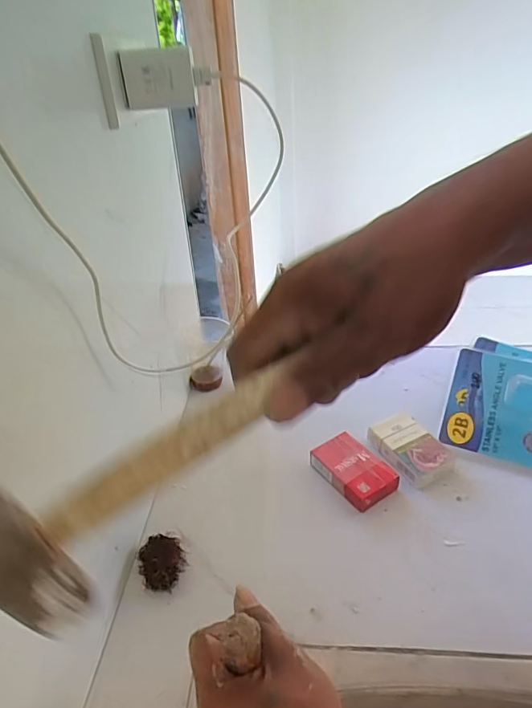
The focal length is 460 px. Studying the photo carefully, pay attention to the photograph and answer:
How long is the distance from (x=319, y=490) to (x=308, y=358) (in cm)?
34.2

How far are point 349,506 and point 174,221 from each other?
423 mm

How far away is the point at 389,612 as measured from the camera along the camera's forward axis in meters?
0.401

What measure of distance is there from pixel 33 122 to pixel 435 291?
1.581 feet

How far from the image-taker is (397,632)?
0.386 metres

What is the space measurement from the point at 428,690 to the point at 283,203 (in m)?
1.057

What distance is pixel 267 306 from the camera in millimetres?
220

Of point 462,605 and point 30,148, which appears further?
point 30,148

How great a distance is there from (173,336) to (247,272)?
932mm

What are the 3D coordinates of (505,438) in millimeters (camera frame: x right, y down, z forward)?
(281, 99, 533)

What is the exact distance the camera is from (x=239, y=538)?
1.541ft

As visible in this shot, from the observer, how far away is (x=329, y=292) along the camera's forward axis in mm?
205

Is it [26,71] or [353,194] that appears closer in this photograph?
[26,71]

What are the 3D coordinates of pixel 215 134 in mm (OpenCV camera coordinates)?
(-136, -595, 1233)

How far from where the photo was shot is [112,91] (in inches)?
15.14

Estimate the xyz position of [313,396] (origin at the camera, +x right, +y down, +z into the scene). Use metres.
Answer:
(0.021, 0.019, 0.206)

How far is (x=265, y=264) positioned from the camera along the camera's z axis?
1.495m

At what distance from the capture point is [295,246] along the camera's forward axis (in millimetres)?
1421

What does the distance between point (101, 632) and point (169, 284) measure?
41.7cm

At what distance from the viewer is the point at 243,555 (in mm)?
454

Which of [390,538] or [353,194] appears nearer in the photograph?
[390,538]

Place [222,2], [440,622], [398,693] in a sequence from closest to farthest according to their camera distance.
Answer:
1. [398,693]
2. [440,622]
3. [222,2]

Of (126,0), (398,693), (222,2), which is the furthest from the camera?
(222,2)
